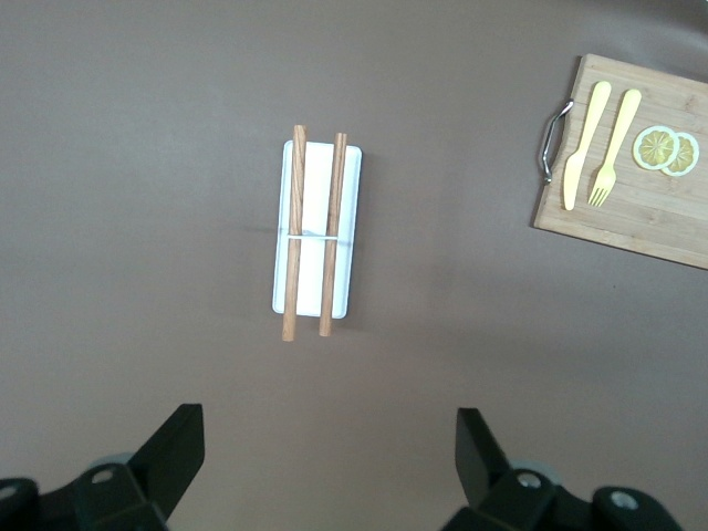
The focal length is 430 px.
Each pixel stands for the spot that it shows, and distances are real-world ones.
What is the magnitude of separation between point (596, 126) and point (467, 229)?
22.2 centimetres

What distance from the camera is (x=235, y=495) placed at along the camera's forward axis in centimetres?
66.2

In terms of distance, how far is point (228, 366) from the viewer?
24.92 inches

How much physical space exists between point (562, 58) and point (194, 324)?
2.097ft

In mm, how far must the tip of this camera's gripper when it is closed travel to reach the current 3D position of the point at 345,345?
471

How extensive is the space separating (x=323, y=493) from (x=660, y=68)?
0.789 meters

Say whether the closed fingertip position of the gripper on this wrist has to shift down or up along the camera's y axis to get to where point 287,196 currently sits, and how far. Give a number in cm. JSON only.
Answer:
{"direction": "up", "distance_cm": 16.5}

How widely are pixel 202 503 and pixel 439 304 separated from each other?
0.479 m

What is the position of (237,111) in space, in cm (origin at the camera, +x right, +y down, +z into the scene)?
(-16.4, -21.7, 58.3)

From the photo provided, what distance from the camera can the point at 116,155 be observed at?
587mm

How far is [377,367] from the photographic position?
0.638 m

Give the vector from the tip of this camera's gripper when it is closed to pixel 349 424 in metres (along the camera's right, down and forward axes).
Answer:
(-0.003, 0.171, 0.485)

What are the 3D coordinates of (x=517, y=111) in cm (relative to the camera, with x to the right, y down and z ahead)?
(22.2, -22.1, 59.2)

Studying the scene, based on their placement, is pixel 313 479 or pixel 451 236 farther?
pixel 313 479

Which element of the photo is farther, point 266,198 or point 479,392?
point 479,392

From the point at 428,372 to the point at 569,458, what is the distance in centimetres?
26.7

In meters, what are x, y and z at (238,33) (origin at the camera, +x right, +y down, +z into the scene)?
(-0.159, -0.316, 0.569)

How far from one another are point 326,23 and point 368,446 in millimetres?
609

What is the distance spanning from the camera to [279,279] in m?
0.606

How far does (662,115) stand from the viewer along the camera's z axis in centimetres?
58.3

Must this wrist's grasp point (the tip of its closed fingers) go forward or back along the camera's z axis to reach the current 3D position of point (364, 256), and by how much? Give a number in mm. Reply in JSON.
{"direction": "forward", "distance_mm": 451}

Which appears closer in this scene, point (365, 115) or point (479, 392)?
point (365, 115)

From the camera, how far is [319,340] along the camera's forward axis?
2.068ft

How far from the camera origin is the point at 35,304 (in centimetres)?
61.2

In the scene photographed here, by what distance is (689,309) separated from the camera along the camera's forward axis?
2.089 feet
